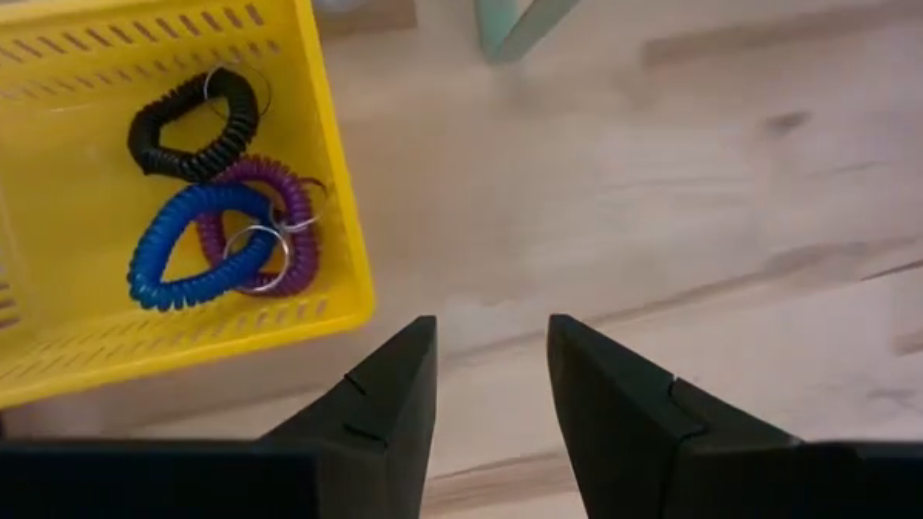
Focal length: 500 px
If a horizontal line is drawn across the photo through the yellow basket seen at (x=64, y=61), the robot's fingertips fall below it.
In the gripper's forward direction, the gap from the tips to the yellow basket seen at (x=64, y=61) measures 3.3 inches.
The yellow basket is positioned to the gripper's left.
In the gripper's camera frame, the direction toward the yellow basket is up.
